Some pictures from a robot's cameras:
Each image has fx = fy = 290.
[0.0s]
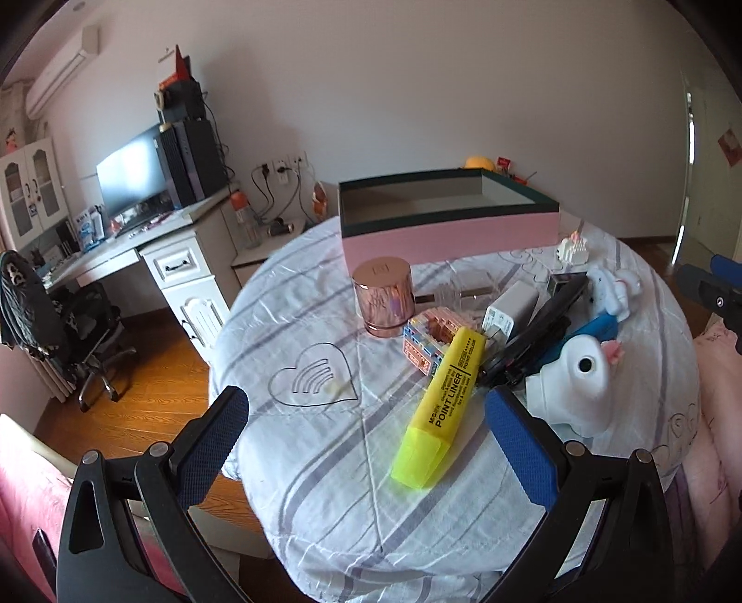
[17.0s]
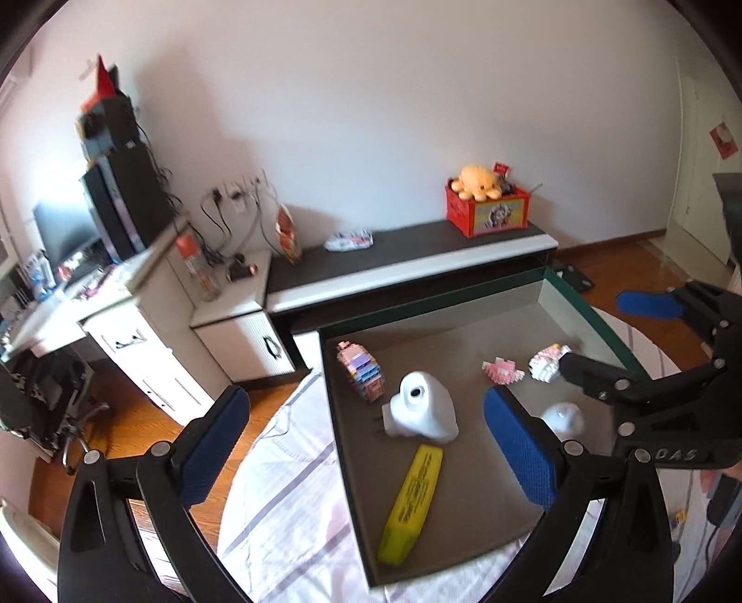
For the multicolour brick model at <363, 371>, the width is 2.7 centimetres.
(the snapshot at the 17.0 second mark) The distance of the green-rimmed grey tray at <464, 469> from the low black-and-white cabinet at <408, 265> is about 84.7 centimetres.
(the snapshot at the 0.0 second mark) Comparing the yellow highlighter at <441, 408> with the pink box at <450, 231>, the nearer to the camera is the yellow highlighter.
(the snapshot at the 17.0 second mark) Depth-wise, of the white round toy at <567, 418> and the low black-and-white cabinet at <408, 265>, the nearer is the white round toy.
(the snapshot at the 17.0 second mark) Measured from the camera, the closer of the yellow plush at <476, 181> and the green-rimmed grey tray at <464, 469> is the green-rimmed grey tray.
